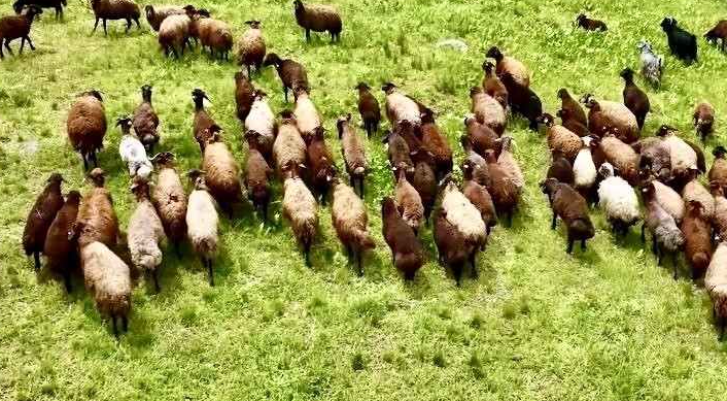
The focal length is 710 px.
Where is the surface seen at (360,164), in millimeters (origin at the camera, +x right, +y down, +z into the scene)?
(-36, -769, 15420)

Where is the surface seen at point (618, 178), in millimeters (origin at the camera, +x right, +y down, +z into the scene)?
(5436, -460, 14916)

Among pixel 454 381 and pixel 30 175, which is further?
pixel 30 175

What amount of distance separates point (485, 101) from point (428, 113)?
1.86 metres

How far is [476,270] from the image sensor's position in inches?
531

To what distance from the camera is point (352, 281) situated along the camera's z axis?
43.0 ft

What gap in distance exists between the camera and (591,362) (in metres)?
11.4

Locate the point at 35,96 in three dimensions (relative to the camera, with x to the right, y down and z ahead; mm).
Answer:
(-8221, -2605, 18611)

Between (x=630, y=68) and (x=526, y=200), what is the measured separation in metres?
8.07

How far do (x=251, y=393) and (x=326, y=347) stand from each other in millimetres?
1446

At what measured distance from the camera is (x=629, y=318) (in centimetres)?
1233

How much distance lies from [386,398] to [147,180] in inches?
283

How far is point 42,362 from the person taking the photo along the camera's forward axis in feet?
37.0

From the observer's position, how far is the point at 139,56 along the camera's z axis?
68.2ft

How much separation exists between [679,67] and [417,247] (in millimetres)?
12817

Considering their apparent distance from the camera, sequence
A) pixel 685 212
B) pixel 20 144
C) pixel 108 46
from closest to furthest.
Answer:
pixel 685 212
pixel 20 144
pixel 108 46

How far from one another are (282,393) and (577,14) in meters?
18.9

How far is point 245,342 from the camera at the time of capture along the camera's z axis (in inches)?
464

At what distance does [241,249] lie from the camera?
542 inches

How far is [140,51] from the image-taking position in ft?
68.9

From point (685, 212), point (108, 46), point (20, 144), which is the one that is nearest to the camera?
point (685, 212)

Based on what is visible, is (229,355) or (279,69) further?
(279,69)
